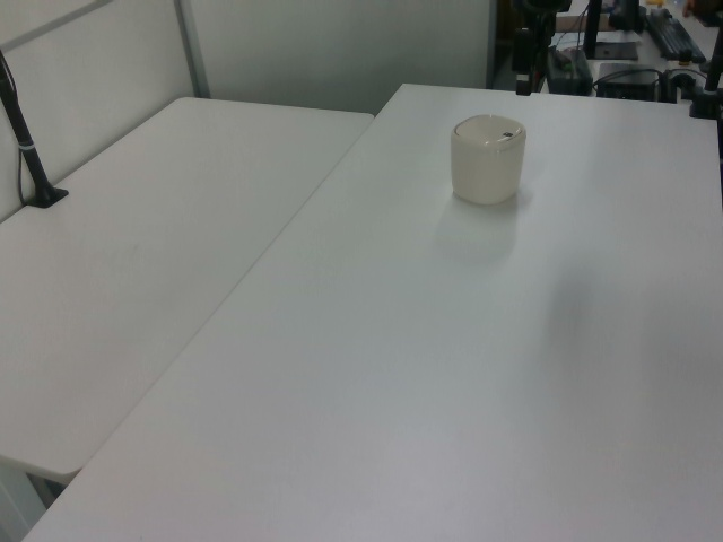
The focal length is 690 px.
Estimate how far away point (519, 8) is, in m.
0.952
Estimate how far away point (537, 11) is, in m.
0.940
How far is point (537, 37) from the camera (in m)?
0.964
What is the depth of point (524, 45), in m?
0.944
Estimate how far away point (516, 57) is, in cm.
95.4
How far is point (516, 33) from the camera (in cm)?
93.8
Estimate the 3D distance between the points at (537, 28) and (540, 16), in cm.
1.7
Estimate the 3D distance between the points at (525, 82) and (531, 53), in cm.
5.2
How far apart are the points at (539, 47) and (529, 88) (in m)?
0.058
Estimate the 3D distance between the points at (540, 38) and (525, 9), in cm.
4.8
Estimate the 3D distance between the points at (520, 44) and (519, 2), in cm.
5.9
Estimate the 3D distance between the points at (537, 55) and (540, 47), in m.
0.011
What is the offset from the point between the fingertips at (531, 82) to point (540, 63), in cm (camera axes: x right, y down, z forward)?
1.9, -3.6, 2.2
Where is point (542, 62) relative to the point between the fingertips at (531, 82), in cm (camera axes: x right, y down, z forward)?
2.2, -3.7, 1.9
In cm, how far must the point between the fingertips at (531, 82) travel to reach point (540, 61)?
4.7
